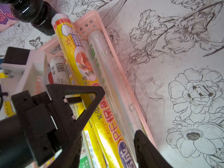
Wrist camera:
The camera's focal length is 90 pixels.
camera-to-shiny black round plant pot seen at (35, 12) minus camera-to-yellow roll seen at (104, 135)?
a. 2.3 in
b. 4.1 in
b
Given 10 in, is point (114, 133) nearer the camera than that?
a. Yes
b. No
a
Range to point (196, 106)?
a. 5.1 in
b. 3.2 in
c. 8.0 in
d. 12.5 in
c
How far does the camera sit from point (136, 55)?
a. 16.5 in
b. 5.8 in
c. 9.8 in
c
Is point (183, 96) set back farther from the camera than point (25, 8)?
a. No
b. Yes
a
